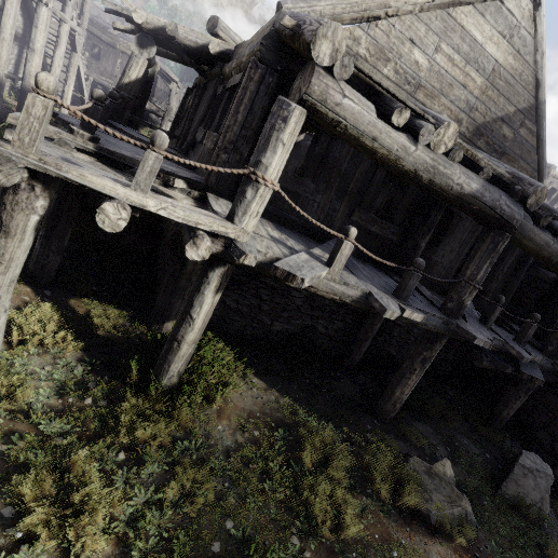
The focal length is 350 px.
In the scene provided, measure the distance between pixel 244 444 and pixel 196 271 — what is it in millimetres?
3324

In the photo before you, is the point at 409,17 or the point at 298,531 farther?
the point at 409,17

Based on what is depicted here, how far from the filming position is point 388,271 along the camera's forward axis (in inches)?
309

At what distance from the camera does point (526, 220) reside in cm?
652

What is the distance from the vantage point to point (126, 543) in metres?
3.35

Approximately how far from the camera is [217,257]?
179 inches

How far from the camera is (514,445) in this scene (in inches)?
356

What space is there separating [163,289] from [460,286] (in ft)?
18.6

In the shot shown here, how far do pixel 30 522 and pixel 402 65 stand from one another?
8.98 metres

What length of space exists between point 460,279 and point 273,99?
15.4 ft

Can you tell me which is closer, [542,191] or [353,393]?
[542,191]

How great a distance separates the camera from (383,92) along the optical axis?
5296 millimetres

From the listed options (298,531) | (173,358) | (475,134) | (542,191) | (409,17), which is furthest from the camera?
(475,134)

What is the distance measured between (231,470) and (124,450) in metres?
1.46

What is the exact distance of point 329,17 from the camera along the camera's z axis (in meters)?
6.33

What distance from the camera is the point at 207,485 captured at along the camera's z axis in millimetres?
4234

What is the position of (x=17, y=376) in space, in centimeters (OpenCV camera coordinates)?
(-349, 131, 451)

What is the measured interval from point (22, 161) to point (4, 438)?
310cm

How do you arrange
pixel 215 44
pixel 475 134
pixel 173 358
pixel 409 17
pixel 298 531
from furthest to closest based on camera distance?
pixel 215 44 > pixel 475 134 > pixel 409 17 > pixel 173 358 > pixel 298 531

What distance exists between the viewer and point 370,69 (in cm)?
700

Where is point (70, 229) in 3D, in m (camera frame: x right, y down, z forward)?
(-3.63, -0.84, 6.07)

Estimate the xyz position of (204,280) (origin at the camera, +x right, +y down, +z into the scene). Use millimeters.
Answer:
(-1012, 30, 4689)

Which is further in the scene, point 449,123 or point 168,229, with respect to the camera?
point 168,229
